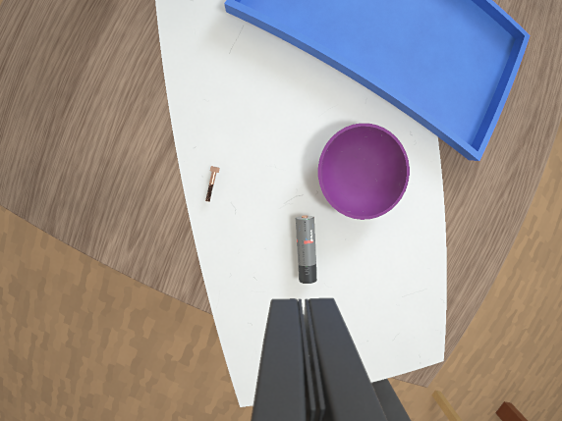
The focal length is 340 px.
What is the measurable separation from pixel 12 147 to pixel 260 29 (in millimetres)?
301

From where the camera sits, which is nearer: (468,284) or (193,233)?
(193,233)

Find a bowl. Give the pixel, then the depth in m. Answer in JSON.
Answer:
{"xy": [364, 171], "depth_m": 0.330}

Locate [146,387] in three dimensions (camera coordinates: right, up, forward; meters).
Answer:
(-0.610, -0.799, 1.338)

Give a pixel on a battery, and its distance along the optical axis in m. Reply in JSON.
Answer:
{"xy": [306, 249], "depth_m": 0.325}

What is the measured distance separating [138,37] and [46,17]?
0.127 metres

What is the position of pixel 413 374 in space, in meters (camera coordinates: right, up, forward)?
(0.169, -0.209, 0.384)

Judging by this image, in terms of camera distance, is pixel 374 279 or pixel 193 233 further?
pixel 374 279

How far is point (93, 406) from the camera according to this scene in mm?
1344

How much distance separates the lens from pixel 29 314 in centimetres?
124.3

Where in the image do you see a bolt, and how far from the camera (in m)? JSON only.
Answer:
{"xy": [211, 182], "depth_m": 0.319}

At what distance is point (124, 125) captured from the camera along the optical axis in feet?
1.016

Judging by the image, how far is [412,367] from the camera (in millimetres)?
381

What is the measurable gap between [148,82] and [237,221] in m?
0.164

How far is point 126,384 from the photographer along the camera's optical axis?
1.330m

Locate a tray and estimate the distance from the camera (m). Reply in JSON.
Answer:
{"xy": [403, 46], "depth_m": 0.312}

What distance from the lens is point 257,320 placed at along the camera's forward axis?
13.91 inches

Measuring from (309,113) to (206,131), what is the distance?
0.099 meters

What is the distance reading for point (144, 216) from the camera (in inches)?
12.86

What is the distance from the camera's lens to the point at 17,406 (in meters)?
1.326
